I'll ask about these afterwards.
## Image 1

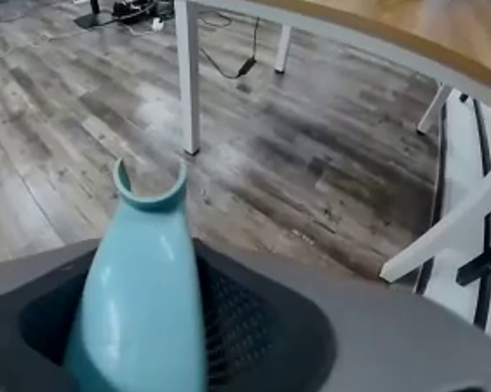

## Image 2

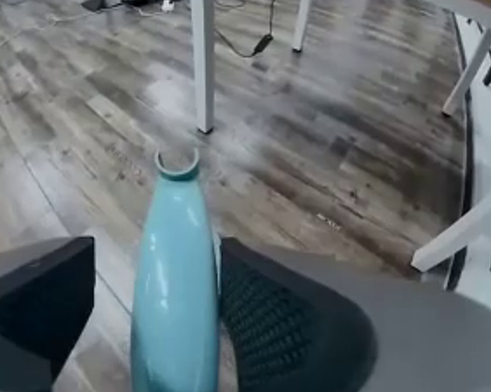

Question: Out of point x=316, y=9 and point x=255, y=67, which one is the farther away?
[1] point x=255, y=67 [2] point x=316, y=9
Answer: [2] point x=316, y=9

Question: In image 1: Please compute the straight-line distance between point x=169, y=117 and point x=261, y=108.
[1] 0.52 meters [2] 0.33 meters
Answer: [1] 0.52 meters

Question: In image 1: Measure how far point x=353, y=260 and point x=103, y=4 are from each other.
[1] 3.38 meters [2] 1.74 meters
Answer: [1] 3.38 meters

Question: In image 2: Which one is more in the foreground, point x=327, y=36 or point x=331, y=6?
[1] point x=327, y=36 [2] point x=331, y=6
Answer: [1] point x=327, y=36

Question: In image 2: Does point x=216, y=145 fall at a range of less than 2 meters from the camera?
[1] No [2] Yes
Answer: [2] Yes

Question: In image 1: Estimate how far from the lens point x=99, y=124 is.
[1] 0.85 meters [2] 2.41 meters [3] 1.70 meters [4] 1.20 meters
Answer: [4] 1.20 meters

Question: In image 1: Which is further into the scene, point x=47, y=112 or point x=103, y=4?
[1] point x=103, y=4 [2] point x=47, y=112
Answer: [1] point x=103, y=4

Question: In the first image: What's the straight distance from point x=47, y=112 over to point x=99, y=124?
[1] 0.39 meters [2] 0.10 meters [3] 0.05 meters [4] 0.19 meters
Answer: [1] 0.39 meters

